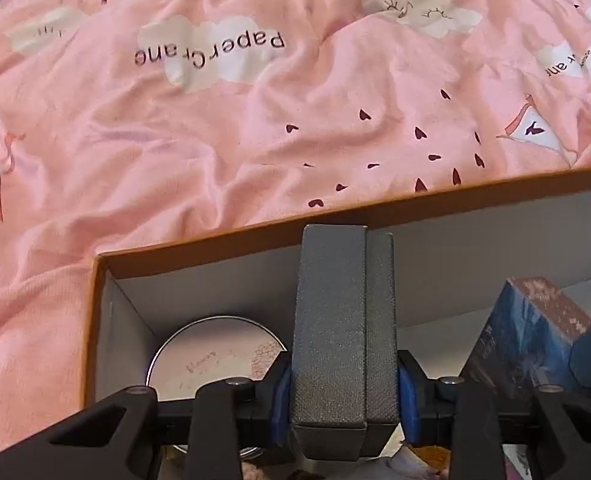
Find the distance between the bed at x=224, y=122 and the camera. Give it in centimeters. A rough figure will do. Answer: 41 cm
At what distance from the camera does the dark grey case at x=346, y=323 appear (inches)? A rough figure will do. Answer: 5 in
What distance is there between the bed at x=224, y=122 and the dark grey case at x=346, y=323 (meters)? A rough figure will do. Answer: 0.31 m
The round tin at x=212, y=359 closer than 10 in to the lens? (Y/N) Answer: Y
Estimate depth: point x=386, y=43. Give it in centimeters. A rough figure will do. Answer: 50 cm
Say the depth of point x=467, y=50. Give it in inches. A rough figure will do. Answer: 22 in
